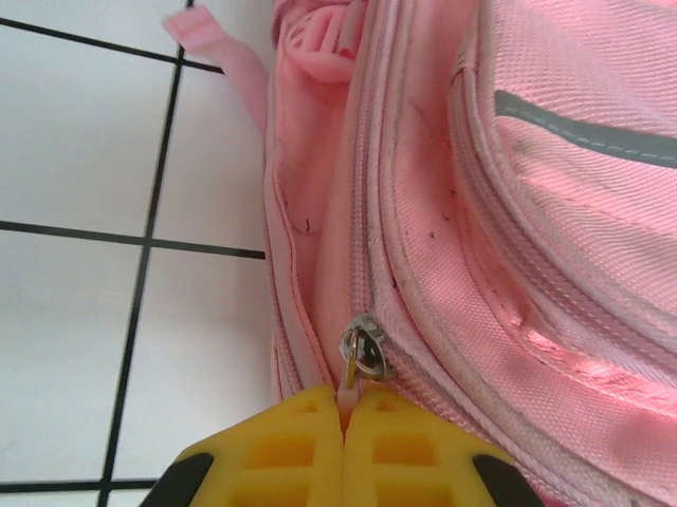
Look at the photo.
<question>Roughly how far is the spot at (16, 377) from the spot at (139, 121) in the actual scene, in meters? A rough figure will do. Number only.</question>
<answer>0.12</answer>
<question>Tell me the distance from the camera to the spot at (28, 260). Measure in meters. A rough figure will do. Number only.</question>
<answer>0.17</answer>
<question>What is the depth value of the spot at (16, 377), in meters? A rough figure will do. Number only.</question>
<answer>0.16</answer>
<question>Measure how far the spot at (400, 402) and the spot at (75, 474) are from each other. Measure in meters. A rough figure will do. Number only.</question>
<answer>0.15</answer>
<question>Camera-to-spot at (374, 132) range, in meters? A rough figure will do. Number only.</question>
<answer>0.10</answer>
